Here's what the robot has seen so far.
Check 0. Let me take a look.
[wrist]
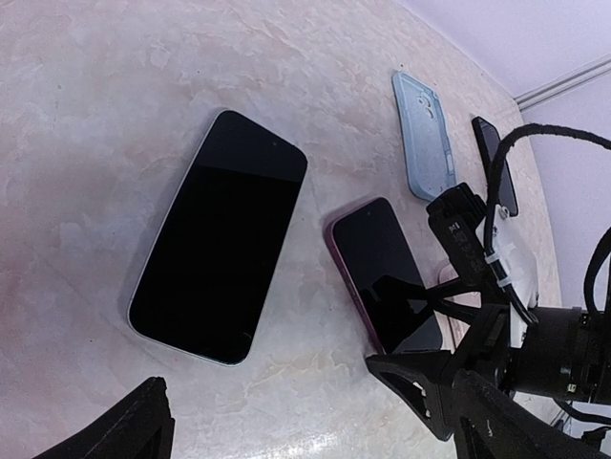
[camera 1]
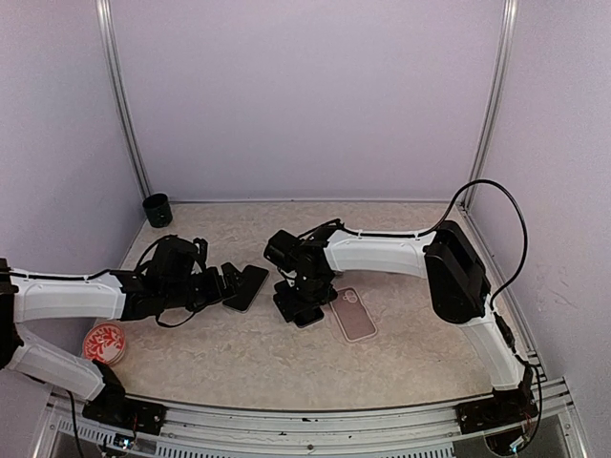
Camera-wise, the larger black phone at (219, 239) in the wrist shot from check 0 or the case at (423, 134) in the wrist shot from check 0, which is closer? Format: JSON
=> {"answer": "larger black phone"}
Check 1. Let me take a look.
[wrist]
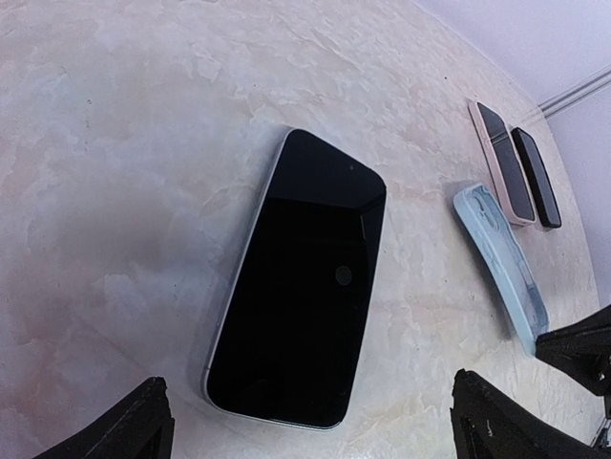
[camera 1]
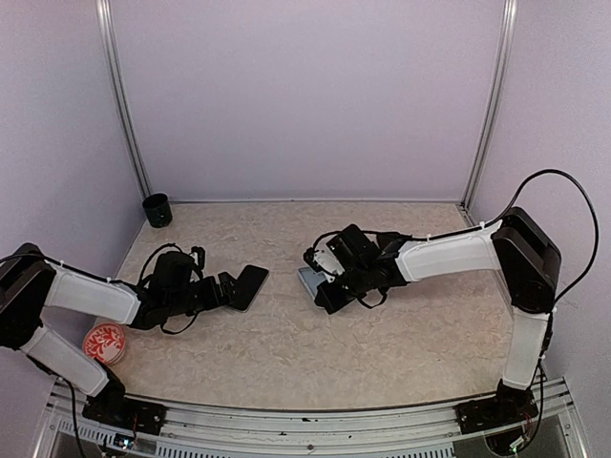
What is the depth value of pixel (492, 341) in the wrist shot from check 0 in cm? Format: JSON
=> {"answer_cm": 16.1}
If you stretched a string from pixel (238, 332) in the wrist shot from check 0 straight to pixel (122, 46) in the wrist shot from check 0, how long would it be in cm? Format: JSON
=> {"answer_cm": 19.7}
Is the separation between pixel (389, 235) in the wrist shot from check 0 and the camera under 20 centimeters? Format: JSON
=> {"answer": false}
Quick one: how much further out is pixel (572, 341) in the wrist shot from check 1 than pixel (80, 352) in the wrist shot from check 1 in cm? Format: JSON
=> {"answer_cm": 7.9}
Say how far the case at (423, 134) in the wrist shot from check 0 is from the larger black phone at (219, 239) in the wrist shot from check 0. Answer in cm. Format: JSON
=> {"answer_cm": 25.8}
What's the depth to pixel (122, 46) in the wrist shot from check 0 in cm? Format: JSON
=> {"answer_cm": 17.8}
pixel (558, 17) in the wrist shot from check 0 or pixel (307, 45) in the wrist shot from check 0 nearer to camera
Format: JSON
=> {"answer": "pixel (307, 45) in the wrist shot from check 0"}
